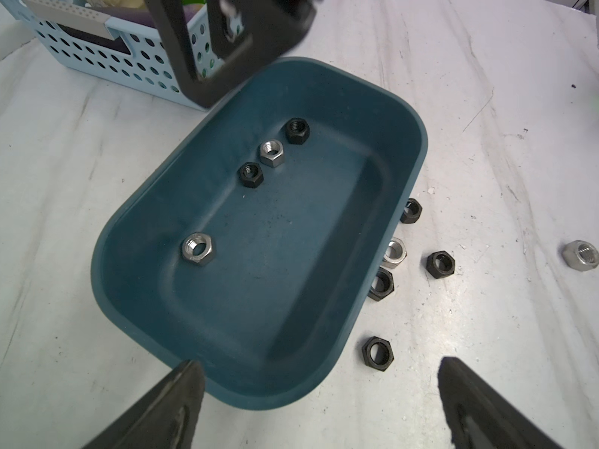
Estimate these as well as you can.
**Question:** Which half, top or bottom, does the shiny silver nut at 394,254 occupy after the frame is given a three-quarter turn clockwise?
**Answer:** top

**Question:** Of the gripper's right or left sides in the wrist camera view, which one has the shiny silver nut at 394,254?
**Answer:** right

